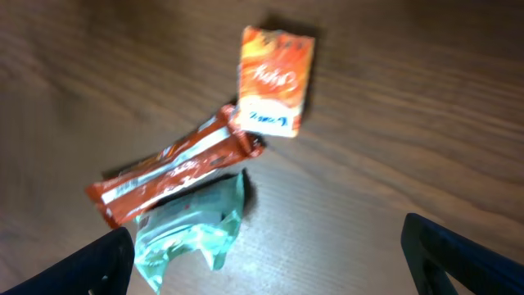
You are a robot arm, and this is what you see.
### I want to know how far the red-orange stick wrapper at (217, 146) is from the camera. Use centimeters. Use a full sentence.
The camera is separated from the red-orange stick wrapper at (217, 146) by 22.1 cm.

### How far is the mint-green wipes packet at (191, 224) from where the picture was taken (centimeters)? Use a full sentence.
The z-distance from the camera to the mint-green wipes packet at (191, 224) is 20.9 cm.

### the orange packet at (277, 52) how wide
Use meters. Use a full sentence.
In reality, the orange packet at (277, 52) is 0.049 m wide.

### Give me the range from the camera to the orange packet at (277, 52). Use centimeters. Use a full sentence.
Along the camera's viewing axis, the orange packet at (277, 52) is 18.7 cm out.

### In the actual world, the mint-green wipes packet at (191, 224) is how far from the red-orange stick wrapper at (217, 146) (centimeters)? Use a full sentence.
The estimated distance from the red-orange stick wrapper at (217, 146) to the mint-green wipes packet at (191, 224) is 6.6 cm.

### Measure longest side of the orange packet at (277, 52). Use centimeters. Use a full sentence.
At its longest, the orange packet at (277, 52) measures roughly 7.4 cm.

